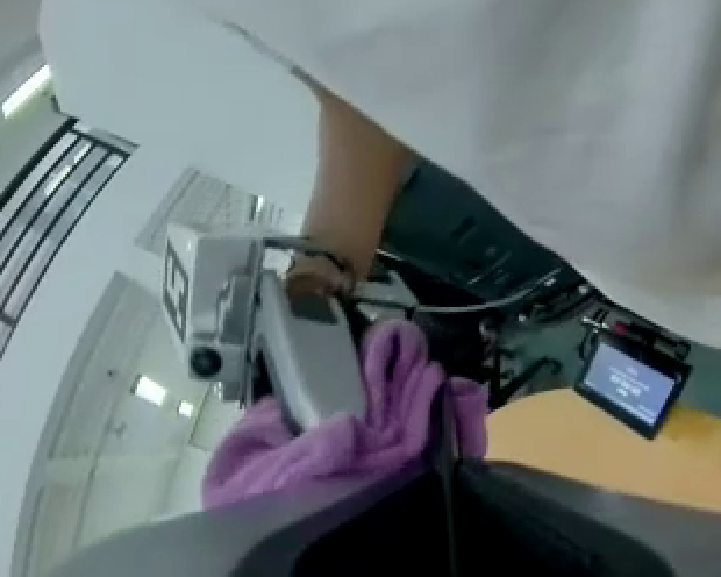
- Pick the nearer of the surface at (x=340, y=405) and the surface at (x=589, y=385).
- The surface at (x=340, y=405)
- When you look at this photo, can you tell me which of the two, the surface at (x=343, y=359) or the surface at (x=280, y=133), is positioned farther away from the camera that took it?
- The surface at (x=280, y=133)
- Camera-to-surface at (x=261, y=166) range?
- Roughly 2402 mm
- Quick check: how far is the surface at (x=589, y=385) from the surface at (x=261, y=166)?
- Roughly 2477 mm
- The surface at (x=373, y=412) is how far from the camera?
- Roughly 124 mm
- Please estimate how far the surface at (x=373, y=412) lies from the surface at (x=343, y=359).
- Roughly 27 mm
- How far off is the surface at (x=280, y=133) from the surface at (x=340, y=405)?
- Roughly 2246 mm
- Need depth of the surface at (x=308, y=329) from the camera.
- Roughly 153 mm
